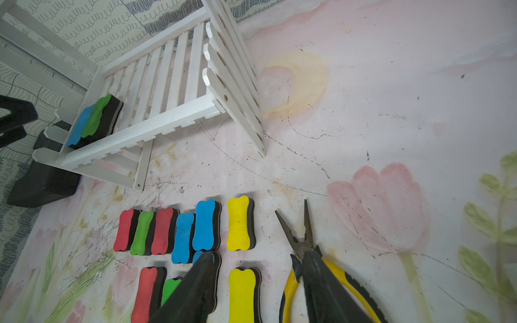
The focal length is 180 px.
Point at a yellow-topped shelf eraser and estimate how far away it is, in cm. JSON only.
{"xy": [241, 234], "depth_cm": 25.4}
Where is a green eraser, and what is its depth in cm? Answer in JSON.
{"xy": [142, 241], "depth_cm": 31.8}
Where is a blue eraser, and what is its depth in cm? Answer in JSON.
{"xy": [182, 251], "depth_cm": 28.3}
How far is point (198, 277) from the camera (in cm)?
7.4
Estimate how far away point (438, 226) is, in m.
0.196
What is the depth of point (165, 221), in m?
0.318
